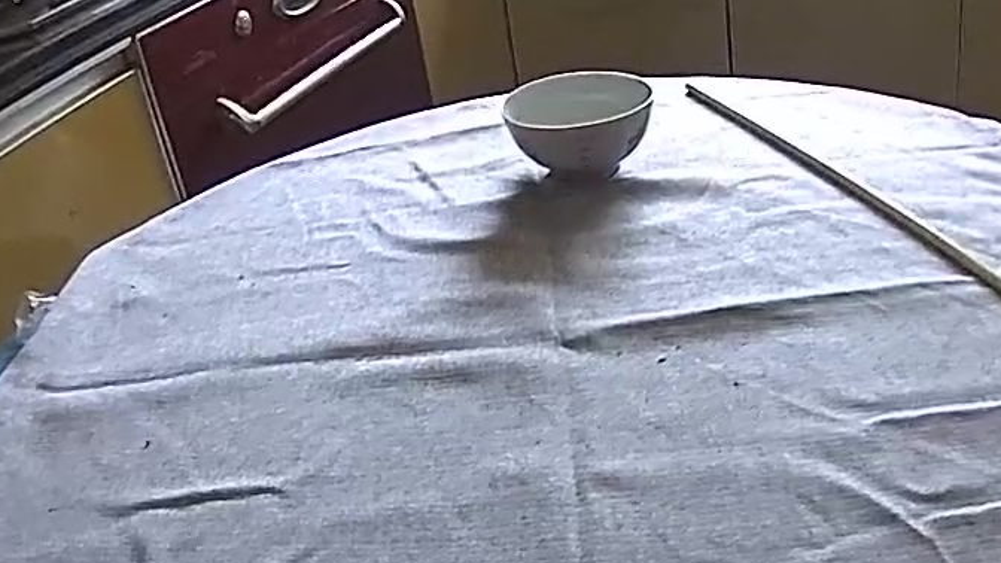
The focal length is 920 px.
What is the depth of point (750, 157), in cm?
66.8
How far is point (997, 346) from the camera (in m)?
0.448
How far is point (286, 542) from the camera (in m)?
0.417
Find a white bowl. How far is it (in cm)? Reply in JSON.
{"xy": [575, 125], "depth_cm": 62.4}
